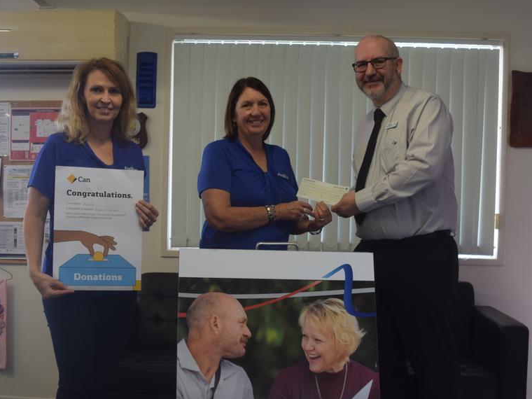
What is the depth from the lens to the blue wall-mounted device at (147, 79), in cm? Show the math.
Edge pixels: (146, 51), (145, 108)
Physical size across the line of sight ≈ 34.0 cm
Size in the image = √((146 - 145)² + (108 - 51)²) = 57 px
Focal length ≈ 570 px
Depth = focal length × physical size / size in the image = 570 × 34.0 / 57 = 340.0 cm
